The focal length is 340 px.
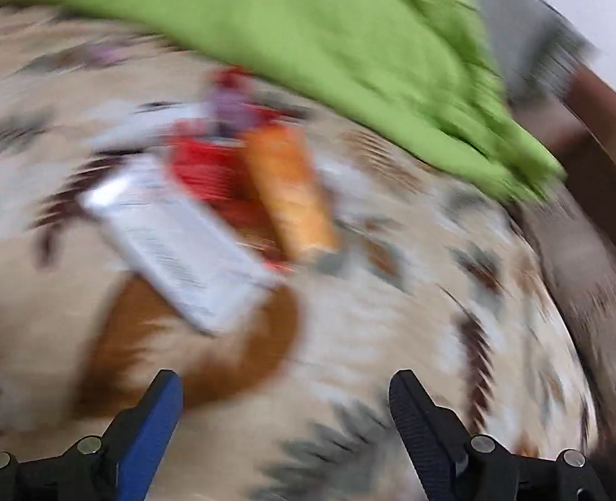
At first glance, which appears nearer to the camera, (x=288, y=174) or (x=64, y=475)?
(x=64, y=475)

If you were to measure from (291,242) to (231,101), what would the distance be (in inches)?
4.89

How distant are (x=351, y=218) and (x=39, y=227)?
28.4 cm

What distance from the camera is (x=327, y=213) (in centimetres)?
33.8

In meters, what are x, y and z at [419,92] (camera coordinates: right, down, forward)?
(0.230, -0.327, 0.626)

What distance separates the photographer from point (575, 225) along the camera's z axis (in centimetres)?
65.8

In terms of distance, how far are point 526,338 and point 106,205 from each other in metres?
0.519

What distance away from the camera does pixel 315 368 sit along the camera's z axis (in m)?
0.217

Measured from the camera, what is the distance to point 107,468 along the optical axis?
0.188ft

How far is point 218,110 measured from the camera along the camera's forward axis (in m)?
0.251

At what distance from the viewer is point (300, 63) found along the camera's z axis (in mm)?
477

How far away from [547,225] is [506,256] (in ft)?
0.776

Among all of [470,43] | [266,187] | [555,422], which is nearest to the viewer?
[266,187]

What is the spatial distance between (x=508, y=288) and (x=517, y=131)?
14.48 inches

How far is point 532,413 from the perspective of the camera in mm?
319

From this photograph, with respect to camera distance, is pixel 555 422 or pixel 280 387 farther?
pixel 555 422

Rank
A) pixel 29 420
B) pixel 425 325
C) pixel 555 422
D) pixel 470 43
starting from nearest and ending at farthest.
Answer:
1. pixel 29 420
2. pixel 425 325
3. pixel 555 422
4. pixel 470 43

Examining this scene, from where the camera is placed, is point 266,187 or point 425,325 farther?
point 425,325

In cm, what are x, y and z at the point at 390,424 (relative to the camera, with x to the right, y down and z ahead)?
(6.1, 12.3, 21.7)

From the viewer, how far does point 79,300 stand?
0.162 metres

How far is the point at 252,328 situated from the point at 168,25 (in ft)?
1.484

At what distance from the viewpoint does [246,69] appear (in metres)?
0.460

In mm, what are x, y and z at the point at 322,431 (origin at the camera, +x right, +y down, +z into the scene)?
(10, 111, 191)
